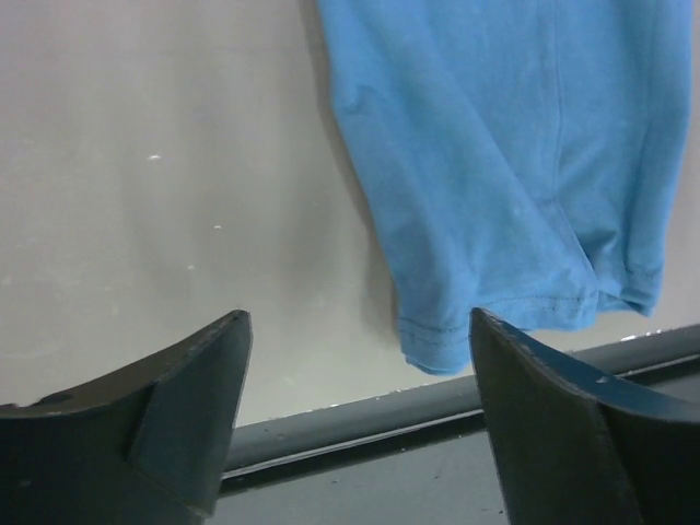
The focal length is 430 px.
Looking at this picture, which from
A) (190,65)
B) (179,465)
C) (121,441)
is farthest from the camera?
(190,65)

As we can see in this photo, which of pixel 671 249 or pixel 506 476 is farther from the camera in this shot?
pixel 671 249

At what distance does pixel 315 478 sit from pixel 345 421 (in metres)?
0.04

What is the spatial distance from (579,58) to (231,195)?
183 millimetres

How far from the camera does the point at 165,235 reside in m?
0.20

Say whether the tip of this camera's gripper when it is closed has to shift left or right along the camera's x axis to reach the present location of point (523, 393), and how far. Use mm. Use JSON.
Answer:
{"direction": "right", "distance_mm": 37}

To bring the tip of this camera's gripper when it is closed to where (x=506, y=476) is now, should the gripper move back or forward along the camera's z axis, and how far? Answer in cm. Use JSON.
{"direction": "back", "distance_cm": 4.0}

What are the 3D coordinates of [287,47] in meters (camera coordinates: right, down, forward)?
(-0.030, -0.094, 0.186)

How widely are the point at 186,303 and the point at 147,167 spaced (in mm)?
65

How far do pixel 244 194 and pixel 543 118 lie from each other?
0.495 ft

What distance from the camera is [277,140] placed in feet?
0.64

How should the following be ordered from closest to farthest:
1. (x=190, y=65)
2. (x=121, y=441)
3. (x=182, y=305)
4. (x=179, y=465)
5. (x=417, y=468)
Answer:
1. (x=121, y=441)
2. (x=179, y=465)
3. (x=190, y=65)
4. (x=182, y=305)
5. (x=417, y=468)

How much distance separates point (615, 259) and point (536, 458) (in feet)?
0.63

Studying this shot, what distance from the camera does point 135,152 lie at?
7.19 inches

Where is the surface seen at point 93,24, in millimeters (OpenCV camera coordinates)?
(-104, -95, 167)

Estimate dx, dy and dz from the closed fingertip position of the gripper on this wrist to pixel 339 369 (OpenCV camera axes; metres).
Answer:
(-0.010, 0.039, 0.085)

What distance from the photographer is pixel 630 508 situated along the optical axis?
0.06 meters

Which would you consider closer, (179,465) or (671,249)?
(179,465)

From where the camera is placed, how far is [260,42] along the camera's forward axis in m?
0.18

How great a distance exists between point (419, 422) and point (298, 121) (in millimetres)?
190

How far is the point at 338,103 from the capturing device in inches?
7.25

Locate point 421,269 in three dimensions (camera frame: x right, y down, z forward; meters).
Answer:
(0.032, 0.003, 0.209)

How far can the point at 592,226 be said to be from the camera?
9.37 inches

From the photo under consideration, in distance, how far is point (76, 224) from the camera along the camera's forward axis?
18.4cm

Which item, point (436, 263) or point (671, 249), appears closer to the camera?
point (436, 263)

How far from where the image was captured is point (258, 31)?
0.18 m

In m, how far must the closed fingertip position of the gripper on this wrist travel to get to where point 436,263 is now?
0.07
